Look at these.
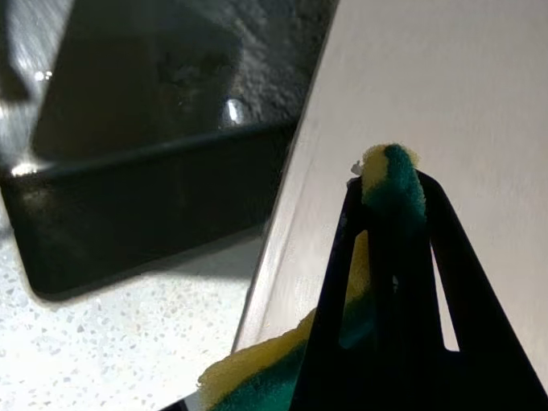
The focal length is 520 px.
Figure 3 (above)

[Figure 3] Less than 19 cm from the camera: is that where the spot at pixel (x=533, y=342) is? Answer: No.
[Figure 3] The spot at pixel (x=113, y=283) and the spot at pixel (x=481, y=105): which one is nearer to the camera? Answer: The spot at pixel (x=481, y=105).
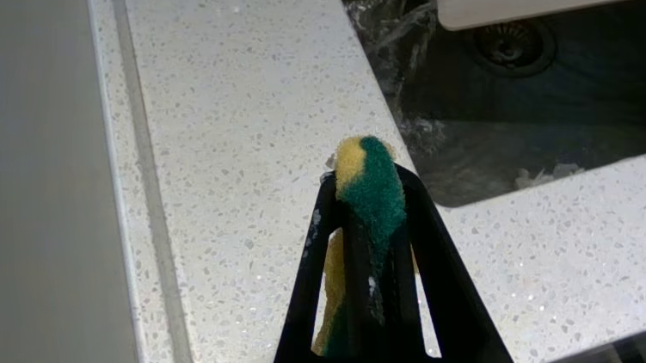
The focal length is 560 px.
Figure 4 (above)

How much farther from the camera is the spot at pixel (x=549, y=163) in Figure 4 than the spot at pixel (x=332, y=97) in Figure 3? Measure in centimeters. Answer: 40.6 cm.
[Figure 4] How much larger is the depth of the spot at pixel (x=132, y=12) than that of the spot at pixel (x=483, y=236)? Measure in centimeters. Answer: ~9.8 cm.
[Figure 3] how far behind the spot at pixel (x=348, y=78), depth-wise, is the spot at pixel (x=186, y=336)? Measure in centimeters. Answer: ~14.5 cm.
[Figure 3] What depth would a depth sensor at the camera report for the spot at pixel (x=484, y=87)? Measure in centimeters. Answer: ~24.3 cm.
